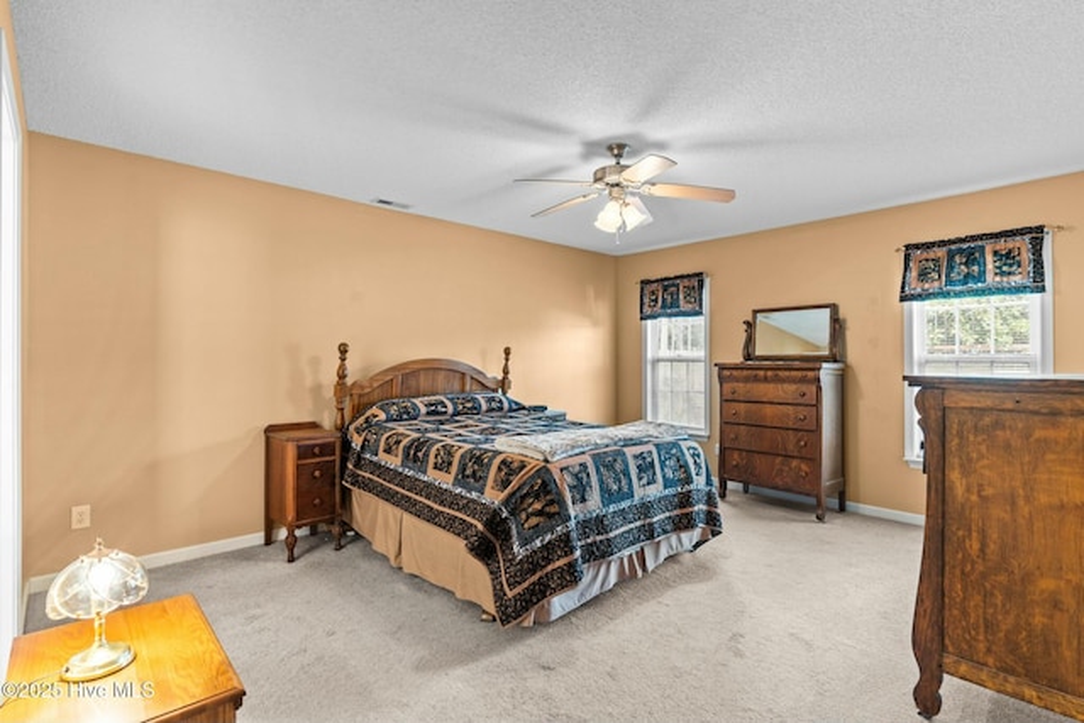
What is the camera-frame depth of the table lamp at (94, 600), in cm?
123.0
